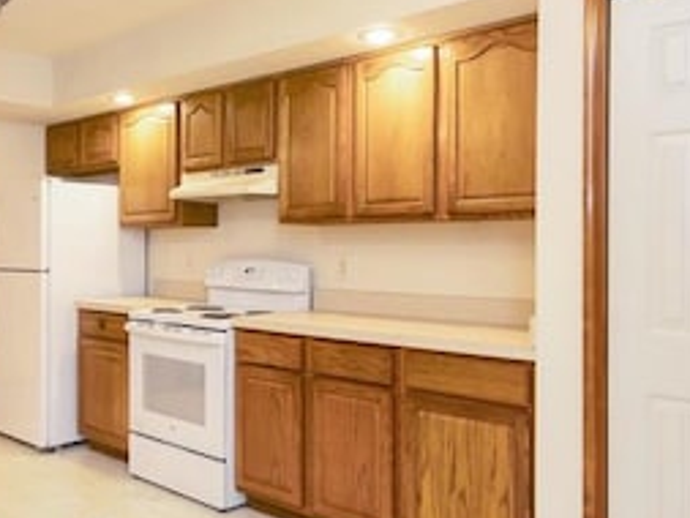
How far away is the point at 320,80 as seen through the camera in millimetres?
3524

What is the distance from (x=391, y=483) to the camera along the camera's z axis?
9.84ft

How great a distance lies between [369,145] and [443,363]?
40.8 inches

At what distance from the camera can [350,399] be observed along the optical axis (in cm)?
314

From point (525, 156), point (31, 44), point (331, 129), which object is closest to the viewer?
point (525, 156)

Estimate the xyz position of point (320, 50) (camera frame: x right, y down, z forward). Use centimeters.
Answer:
(-13, -91, 333)

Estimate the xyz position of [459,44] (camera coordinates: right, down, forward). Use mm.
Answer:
(421, -842, 3094)

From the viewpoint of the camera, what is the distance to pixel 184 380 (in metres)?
3.65

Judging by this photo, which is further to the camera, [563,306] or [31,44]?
[31,44]

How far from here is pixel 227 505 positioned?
3.50 meters

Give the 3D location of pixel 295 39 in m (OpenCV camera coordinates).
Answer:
(-0.23, -0.94, 3.24)

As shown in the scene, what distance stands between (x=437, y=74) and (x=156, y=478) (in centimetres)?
237

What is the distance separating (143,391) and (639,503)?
241 cm

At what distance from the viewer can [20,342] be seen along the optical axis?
435 centimetres

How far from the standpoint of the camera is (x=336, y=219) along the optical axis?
3489 millimetres

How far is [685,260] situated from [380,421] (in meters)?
1.25

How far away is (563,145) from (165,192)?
7.83 ft

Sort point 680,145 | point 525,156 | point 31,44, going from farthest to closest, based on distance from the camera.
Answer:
point 31,44, point 525,156, point 680,145

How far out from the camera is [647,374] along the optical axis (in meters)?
2.41

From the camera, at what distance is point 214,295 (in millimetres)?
4248

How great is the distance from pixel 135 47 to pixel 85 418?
2.15 metres

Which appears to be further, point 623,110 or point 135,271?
point 135,271
